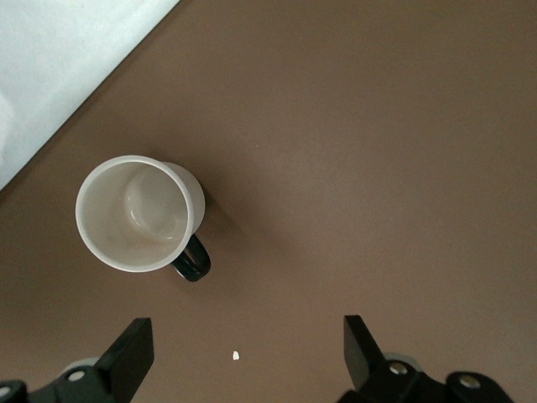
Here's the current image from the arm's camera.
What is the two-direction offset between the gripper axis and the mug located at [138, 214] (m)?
0.130 metres to the left / 0.026 metres up
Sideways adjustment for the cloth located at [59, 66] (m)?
0.202 metres to the left
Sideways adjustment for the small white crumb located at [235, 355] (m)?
0.027 metres to the left
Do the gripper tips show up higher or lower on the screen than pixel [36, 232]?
lower
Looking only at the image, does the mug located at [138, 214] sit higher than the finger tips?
yes
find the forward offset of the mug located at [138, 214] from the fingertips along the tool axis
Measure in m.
0.189 metres
